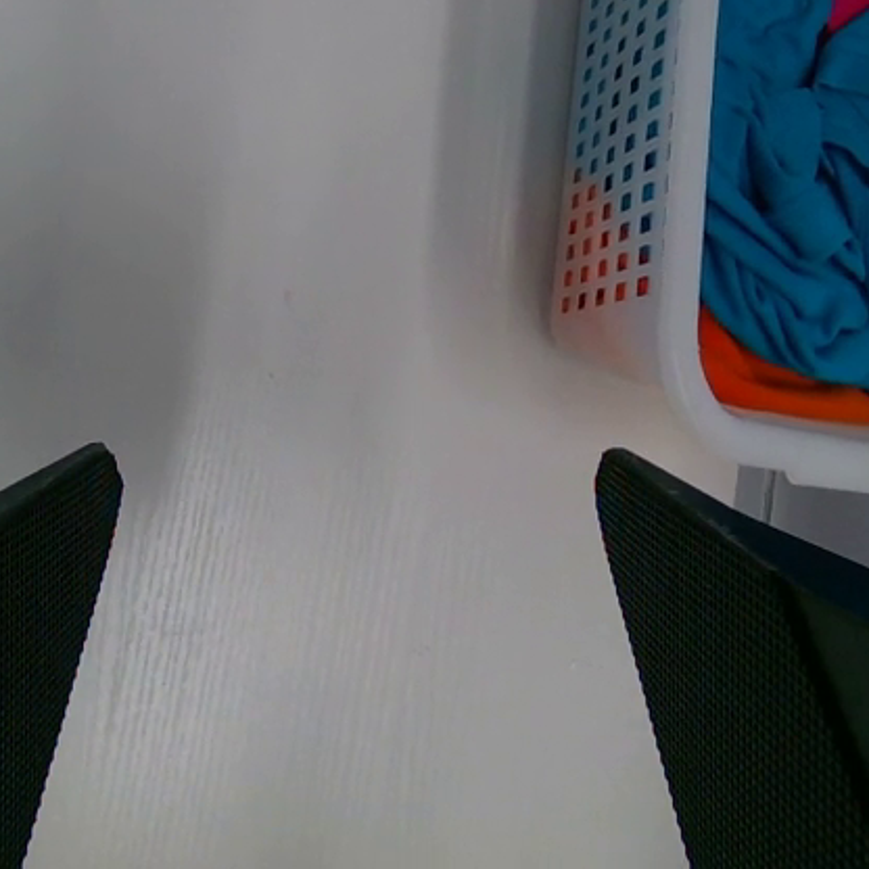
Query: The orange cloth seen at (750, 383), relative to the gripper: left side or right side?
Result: right
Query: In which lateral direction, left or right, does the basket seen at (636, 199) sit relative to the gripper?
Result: right
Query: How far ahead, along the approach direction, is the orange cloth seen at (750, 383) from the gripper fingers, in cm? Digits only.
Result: 10.3
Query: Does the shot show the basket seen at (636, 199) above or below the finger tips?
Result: above
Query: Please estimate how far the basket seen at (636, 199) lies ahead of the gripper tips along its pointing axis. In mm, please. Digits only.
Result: 135
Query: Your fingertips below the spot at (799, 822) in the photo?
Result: no
